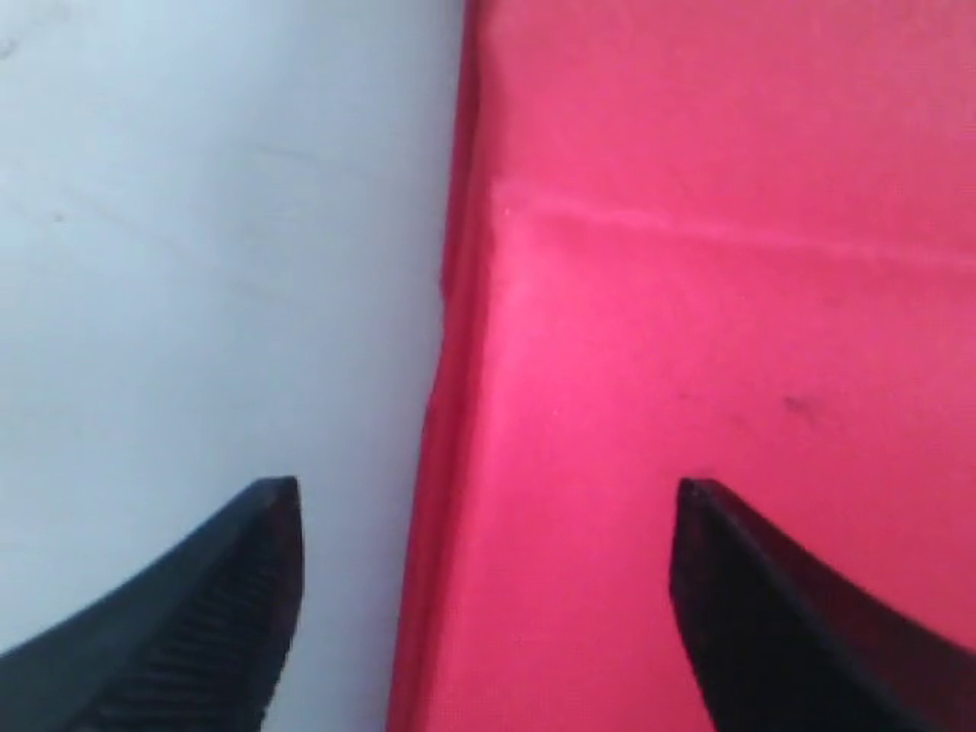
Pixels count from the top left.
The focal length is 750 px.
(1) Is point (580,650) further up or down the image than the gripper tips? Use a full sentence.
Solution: Point (580,650) is further down in the image.
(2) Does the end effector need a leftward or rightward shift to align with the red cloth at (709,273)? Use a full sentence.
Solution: With the gripper as reference, the red cloth at (709,273) sits to the right.
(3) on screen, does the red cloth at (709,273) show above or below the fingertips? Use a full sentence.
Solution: The red cloth at (709,273) appears above the fingertips in the picture.
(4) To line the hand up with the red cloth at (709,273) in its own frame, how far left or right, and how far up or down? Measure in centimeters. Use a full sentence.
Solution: The in-plane displacement from the gripper axis to the red cloth at (709,273) amounts to 5.1 cm right and 2.2 cm up.
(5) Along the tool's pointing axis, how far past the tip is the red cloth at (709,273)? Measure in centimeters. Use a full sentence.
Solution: Moving straight along its axis, the tool tip reaches the level of the red cloth at (709,273) after 7.0 cm.
